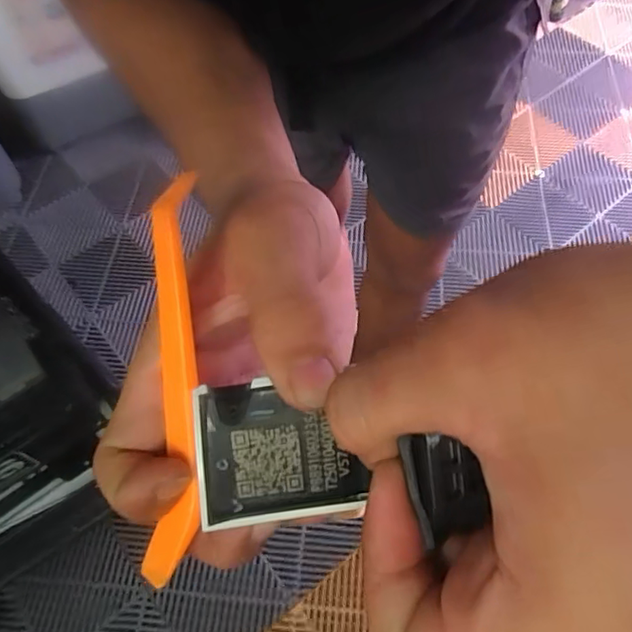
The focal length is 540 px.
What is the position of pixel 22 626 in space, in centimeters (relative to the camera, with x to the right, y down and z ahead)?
(-52.1, 55.1, 96.3)

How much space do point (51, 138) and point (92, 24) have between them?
4.529 ft

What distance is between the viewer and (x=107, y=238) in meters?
1.427

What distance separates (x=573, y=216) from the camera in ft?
4.801

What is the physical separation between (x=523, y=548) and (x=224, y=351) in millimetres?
122

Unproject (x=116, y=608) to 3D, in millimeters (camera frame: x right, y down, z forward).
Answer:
(-368, 540, 1002)

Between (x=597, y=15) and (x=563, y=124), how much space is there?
60.1 cm

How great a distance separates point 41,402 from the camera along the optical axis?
82.9cm

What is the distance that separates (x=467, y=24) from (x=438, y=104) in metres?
0.074

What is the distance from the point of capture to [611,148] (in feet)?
5.147

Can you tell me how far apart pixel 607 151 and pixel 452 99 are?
127.1cm

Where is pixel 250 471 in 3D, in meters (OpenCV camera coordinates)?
(-0.020, 0.047, 0.165)

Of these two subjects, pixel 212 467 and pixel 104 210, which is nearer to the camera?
pixel 212 467

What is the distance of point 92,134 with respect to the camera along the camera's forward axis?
153.8 cm

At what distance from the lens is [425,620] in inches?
4.56

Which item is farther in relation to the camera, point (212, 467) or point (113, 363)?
point (113, 363)

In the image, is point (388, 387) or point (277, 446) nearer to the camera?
point (388, 387)

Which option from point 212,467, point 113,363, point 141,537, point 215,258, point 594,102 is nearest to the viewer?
point 212,467

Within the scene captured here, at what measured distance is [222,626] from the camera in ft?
3.191

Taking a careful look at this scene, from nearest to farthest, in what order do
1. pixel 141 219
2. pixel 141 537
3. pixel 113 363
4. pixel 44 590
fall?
pixel 44 590, pixel 141 537, pixel 113 363, pixel 141 219

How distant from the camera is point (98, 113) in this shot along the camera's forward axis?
5.060 ft

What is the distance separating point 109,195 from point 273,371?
1.471m

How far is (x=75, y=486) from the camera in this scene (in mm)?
984
